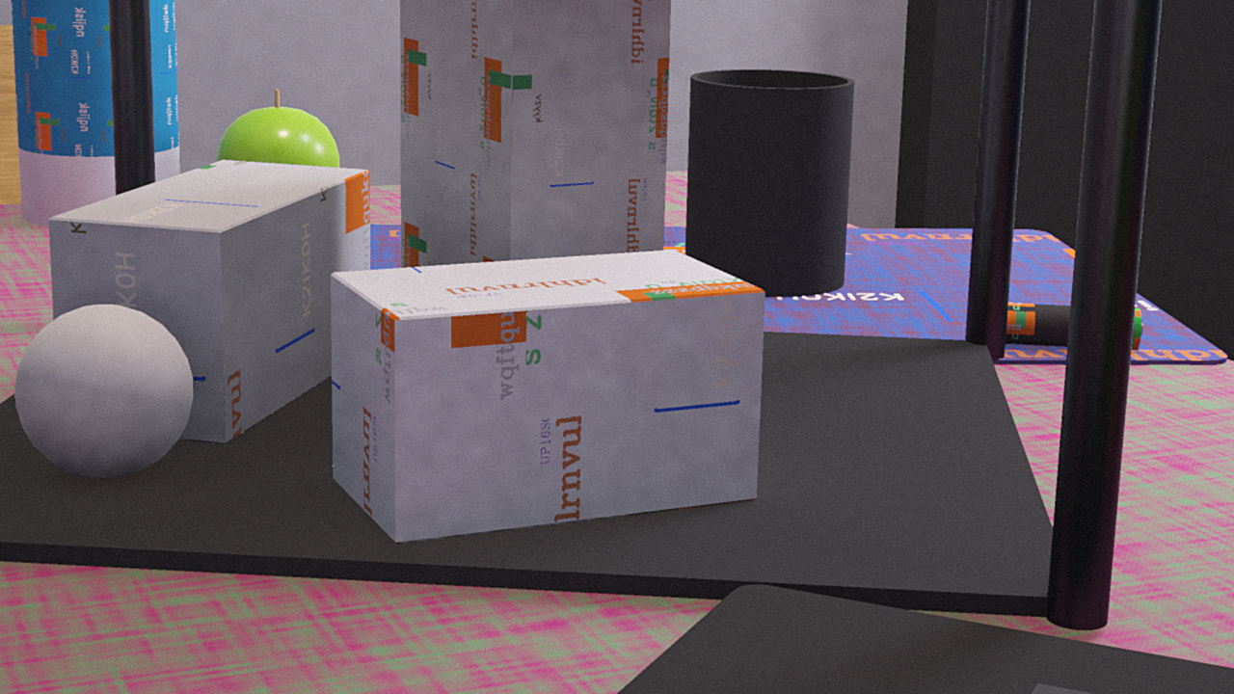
As for the mug seen at [770, 177] and the box seen at [544, 390], the farther away is the mug.
Seen from the camera, the spot at [835, 417] lies at a depth of 763 millimeters.
Straight-line distance, the spot at [235, 179] to the ball seen at [103, 391]: 169 millimeters.
